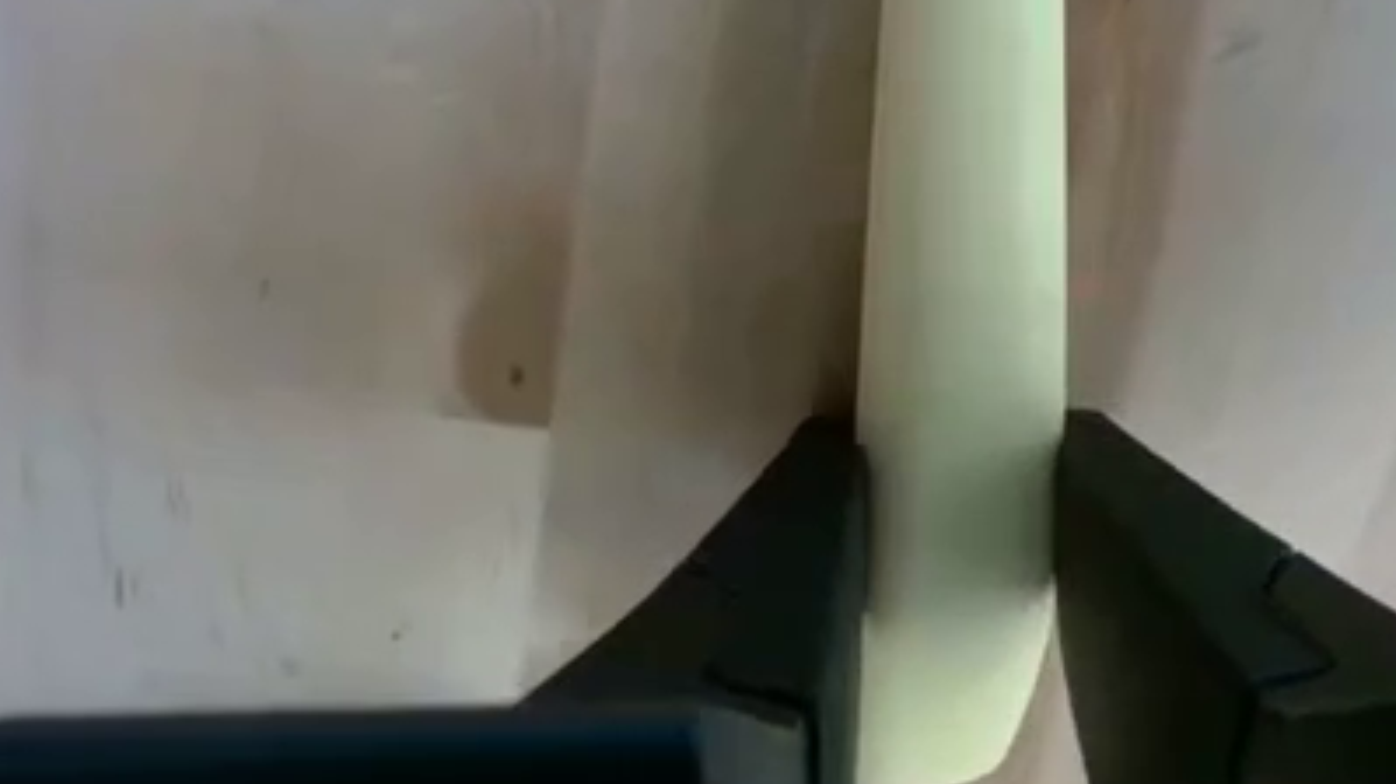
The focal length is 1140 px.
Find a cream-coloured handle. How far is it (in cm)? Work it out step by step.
Position in the image: (963, 190)
Opposite edges: (871, 223), (1063, 234)
Apparent size = √((1063 - 871)² + (234 - 223)²) = 192 px
True size ≈ 1.6 cm
Distance = focal length × true size / apparent size = 1140 × 1.6 / 192 = 9.5 cm
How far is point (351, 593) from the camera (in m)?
0.100
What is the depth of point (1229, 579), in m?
0.073
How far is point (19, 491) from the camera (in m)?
0.092
